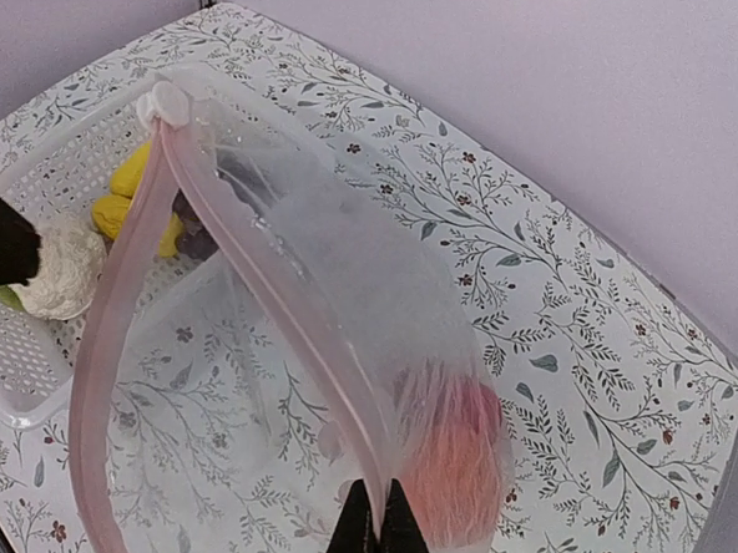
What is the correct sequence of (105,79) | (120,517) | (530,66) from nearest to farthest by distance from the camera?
(120,517) → (530,66) → (105,79)

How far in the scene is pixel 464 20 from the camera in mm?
439

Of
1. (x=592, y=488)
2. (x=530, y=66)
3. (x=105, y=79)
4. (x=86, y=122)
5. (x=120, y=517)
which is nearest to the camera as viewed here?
(x=120, y=517)

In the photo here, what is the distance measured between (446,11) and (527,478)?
51.9 cm

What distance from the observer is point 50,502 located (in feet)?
0.879

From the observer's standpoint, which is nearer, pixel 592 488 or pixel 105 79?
pixel 592 488

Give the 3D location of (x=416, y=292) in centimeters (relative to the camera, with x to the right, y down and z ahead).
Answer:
(4.5, 1.5, 40.1)

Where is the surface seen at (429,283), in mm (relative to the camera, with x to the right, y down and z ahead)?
(59, 7, 410)

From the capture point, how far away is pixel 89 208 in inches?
16.02

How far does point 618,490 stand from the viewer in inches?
12.84

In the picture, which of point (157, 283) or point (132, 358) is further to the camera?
point (157, 283)

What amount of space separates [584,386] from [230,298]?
0.357 metres

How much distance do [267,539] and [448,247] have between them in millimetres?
330

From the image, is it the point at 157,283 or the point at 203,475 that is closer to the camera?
the point at 203,475

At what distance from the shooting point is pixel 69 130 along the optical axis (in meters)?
0.345

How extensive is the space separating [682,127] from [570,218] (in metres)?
0.184

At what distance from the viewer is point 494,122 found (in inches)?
20.23

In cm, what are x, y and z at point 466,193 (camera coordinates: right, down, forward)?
(11.5, -9.7, 48.3)

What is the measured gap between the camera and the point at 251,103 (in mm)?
385

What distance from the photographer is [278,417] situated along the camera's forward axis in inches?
13.36

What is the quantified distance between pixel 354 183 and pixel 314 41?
0.329m

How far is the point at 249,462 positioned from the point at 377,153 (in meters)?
0.369

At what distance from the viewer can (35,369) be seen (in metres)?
0.323
